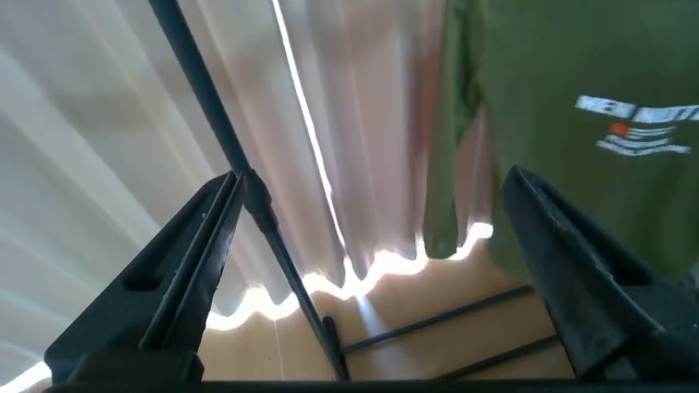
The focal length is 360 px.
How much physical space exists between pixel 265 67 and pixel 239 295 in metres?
0.722

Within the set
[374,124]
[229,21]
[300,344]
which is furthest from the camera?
[300,344]

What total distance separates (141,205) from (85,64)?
0.289 metres

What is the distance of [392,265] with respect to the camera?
3.715ft

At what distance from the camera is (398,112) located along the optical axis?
0.693 m

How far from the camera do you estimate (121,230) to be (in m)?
0.731

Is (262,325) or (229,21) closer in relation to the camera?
(229,21)

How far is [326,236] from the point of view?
2.941 feet

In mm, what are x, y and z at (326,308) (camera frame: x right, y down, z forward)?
(-66, 368, 1150)

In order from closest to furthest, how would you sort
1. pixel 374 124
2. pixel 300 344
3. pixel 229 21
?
pixel 229 21, pixel 374 124, pixel 300 344

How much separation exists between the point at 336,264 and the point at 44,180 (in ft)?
2.213

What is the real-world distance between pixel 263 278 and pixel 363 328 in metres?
0.347

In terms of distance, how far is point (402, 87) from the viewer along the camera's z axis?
65.5 centimetres

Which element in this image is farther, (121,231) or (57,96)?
(121,231)

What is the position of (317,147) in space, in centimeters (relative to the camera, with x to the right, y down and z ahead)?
(-5.7, -9.3, 69.7)

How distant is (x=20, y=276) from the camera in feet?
2.451

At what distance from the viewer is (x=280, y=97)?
23.73 inches

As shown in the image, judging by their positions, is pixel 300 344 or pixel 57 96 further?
pixel 300 344

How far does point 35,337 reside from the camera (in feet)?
3.029

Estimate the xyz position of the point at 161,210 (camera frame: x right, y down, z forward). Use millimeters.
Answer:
(-374, 30, 713)

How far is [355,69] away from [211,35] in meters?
0.233

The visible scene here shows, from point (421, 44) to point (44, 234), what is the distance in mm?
796

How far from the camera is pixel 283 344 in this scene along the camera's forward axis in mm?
1093
